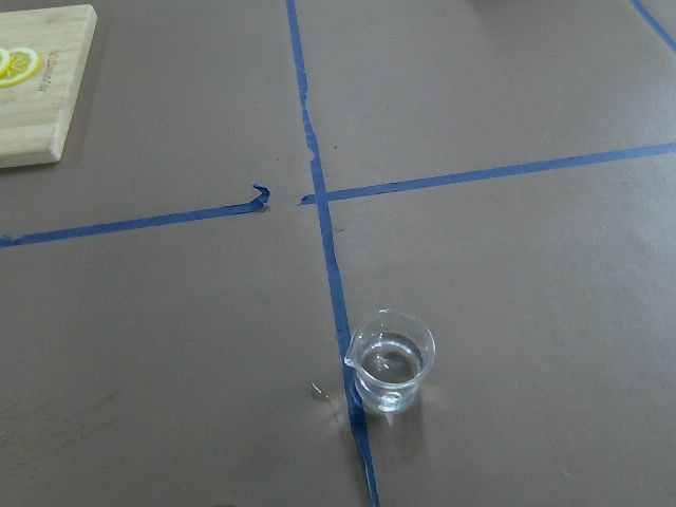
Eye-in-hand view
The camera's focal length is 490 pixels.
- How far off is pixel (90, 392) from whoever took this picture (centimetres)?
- It's roughly 34.0 centimetres from the lens.
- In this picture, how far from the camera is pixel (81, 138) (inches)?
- 18.7 inches or so.
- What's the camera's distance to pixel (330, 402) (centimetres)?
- The depth is 33.1 centimetres.
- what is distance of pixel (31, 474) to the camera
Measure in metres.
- It's roughly 0.312 metres from the lens.
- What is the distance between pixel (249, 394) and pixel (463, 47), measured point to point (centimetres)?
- I'd say 42.7 centimetres.
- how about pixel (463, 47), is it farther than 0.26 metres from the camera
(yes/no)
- Yes.
